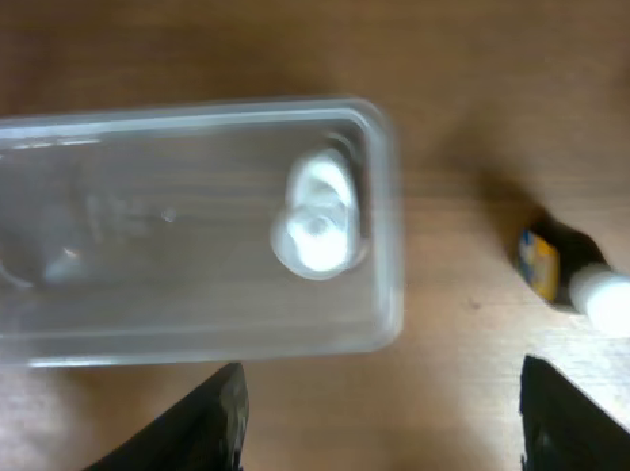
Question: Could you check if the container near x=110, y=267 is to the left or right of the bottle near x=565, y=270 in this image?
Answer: Left.

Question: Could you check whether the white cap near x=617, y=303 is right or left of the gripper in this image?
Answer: Right.

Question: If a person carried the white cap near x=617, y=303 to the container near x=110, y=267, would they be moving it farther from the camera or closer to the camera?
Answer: Farther.

